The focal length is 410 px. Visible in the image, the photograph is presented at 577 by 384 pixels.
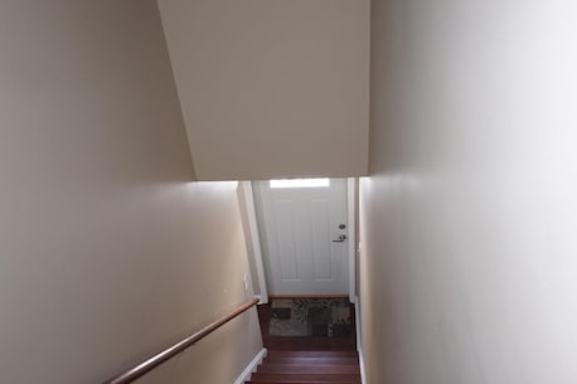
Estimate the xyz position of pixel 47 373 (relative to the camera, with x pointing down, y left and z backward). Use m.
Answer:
(0.53, 0.70, -1.18)

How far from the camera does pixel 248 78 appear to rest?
2.33 metres

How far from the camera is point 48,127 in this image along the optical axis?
3.99ft

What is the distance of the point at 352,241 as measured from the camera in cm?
444

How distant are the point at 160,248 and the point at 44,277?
79cm

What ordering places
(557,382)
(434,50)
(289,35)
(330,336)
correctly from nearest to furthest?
(557,382) < (434,50) < (289,35) < (330,336)

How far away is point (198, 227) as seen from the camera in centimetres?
255

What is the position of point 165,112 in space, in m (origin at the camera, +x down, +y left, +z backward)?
(-0.41, 0.64, -2.16)

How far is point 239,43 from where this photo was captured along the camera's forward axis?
2.23 meters

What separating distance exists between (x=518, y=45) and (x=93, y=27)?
1461 millimetres

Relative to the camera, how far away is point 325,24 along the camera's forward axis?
2.15 metres

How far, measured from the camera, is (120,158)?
64.1 inches

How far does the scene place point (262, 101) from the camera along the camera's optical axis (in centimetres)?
240

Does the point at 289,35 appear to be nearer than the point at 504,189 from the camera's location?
No

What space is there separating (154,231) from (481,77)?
1658 millimetres

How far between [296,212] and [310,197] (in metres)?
0.25

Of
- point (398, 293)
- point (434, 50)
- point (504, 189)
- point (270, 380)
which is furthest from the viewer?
point (270, 380)

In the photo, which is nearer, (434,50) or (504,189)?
(504,189)

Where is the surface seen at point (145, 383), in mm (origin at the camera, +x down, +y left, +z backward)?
(816, 609, -1715)

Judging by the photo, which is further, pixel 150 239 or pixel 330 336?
pixel 330 336

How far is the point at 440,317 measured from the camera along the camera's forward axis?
0.77 m

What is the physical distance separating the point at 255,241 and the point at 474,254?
161 inches

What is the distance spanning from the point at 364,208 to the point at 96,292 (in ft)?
6.27
